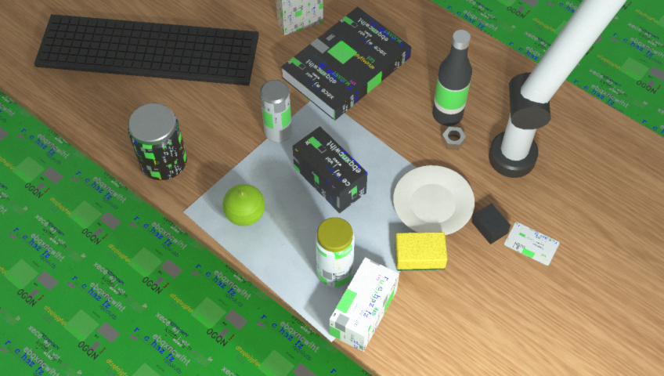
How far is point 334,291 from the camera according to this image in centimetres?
161.6

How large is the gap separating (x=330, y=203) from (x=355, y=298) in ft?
0.754

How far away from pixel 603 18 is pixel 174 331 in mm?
1442

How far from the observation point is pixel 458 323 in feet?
5.206

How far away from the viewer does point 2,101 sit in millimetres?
2757

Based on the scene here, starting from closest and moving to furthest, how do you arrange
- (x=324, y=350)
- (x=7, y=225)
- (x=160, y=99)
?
1. (x=160, y=99)
2. (x=324, y=350)
3. (x=7, y=225)

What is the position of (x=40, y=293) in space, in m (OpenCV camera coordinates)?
(-0.767, 0.277, 2.444)

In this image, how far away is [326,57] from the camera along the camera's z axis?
6.008 ft

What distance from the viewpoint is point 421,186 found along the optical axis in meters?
1.718

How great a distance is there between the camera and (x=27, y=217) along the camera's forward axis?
2.559 metres

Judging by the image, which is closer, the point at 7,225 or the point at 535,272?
the point at 535,272

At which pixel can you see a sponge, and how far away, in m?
(420, 251), 1.609 m

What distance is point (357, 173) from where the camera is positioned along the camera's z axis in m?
1.648

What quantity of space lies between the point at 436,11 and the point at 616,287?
0.687 metres

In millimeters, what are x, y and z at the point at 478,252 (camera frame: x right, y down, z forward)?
(261, 115, 1654)

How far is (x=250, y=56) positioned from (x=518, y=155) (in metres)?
0.568

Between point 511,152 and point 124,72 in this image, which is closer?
point 511,152

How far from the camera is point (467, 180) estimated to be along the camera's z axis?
1730mm

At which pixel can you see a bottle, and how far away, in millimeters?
[453,82], 1672 millimeters
